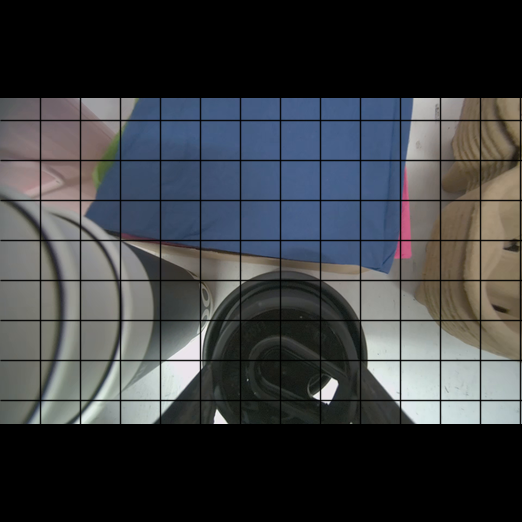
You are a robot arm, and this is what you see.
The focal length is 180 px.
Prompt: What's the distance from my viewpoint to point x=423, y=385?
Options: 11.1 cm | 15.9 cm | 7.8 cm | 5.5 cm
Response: 15.9 cm

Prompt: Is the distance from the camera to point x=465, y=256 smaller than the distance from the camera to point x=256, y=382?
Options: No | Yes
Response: No

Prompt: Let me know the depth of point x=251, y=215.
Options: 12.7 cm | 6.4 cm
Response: 12.7 cm

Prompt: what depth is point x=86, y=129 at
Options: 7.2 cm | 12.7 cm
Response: 12.7 cm

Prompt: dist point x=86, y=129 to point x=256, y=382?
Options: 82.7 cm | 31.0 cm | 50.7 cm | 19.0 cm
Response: 19.0 cm

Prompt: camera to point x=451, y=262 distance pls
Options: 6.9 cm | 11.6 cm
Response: 11.6 cm

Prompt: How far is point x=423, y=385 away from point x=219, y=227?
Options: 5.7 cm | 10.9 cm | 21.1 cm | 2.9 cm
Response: 21.1 cm

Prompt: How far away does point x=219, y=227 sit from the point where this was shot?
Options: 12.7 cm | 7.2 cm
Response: 12.7 cm

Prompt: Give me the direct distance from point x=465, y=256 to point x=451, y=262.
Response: 0.8 cm

